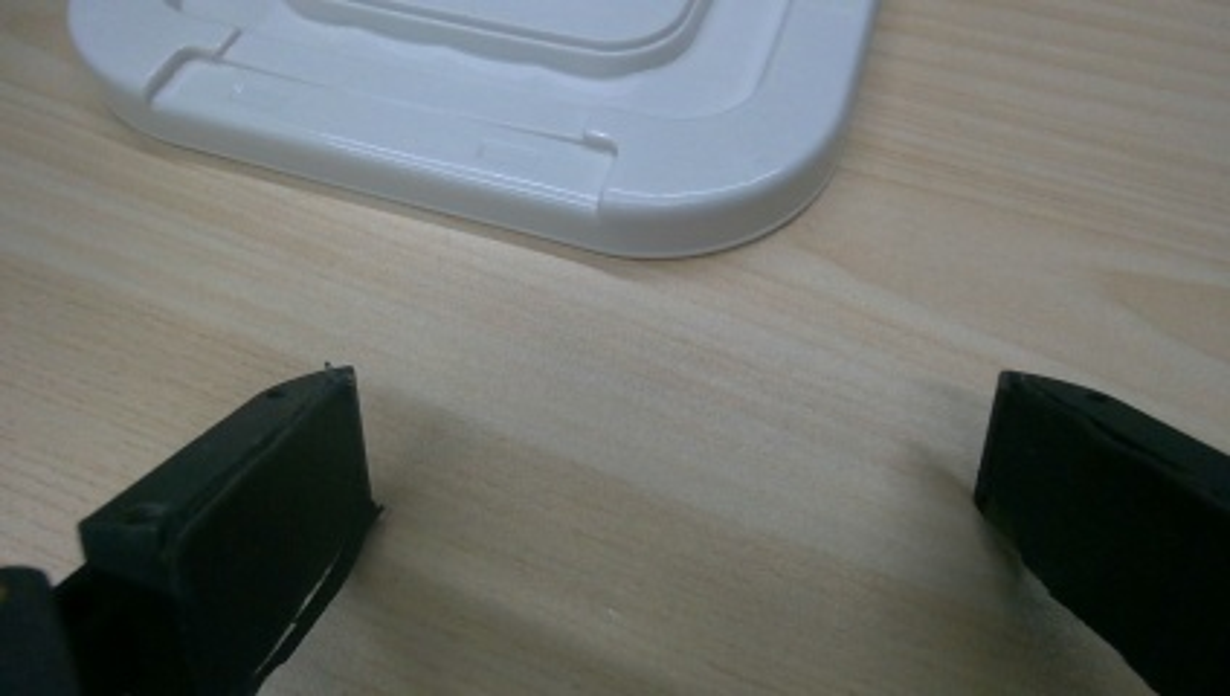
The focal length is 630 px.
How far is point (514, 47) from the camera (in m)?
0.131
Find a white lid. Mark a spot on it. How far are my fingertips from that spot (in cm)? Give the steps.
Where the fingertips would meet: at (663, 384), depth: about 11.2 cm
White lid: at (622, 126), depth: about 11.6 cm
Forward = object depth - fingertip depth = 11.6 - 11.2 = 0.4 cm
Right of the fingertips: about -0.7 cm
Down from the fingertips: about -4.7 cm
Straight-line distance = sqrt(forward^2 + right^2 + down^2) = sqrt(0.4^2 + (-0.7)^2 + (-4.7)^2) = 4.8 cm
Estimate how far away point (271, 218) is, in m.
0.122
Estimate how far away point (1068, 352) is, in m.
0.108
